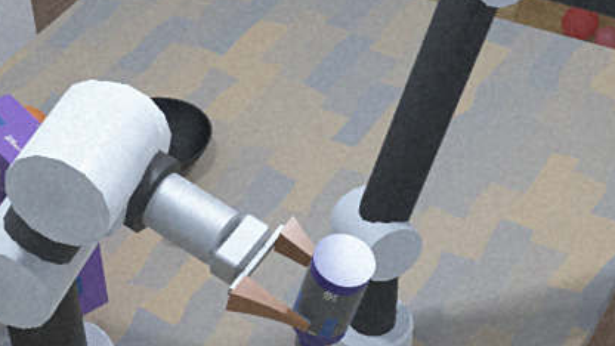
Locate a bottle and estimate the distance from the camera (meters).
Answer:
(331, 292), 1.138 meters

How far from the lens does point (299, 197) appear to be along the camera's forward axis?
1657mm

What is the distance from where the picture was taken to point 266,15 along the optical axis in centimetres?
197.1

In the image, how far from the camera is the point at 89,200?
1131 millimetres

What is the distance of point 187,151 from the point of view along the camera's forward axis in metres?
1.720

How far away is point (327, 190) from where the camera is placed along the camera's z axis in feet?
5.472

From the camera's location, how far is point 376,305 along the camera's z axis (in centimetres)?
139.8

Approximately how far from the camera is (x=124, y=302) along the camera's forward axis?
151.7 cm

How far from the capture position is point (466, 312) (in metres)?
1.504
